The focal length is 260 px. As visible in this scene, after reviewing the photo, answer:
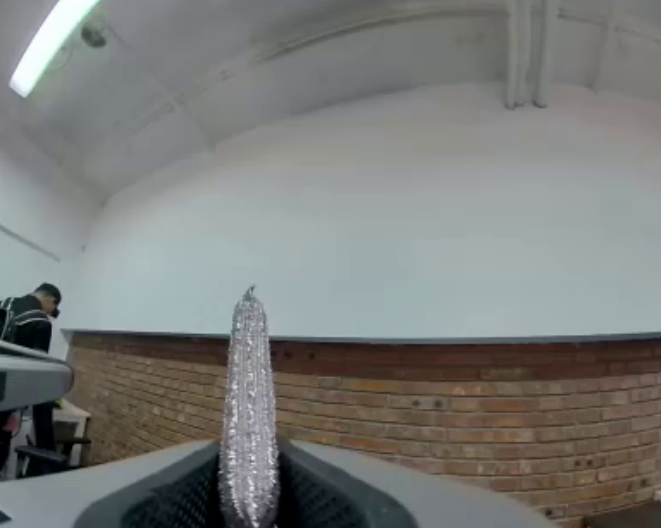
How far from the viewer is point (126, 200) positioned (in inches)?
83.56

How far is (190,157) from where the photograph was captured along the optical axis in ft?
6.776

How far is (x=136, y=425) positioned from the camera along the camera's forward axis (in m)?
1.101

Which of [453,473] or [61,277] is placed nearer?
[453,473]

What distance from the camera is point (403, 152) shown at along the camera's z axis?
4.658 ft

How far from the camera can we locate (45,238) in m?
1.594

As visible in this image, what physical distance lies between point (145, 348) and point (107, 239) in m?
1.310

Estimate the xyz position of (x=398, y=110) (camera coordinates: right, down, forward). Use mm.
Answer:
(452, -948, 1596)

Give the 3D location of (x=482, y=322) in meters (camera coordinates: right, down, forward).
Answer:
(0.579, 0.197, 0.949)

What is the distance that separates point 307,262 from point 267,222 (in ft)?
1.214

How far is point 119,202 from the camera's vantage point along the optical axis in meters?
2.160

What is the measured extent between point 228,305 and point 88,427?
1.597 m

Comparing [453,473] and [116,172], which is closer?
[453,473]

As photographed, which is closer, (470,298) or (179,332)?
(470,298)

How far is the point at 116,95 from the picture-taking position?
149.4cm

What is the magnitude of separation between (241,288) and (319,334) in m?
0.479

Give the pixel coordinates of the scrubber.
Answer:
(250,417)

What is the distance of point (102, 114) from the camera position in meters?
1.575
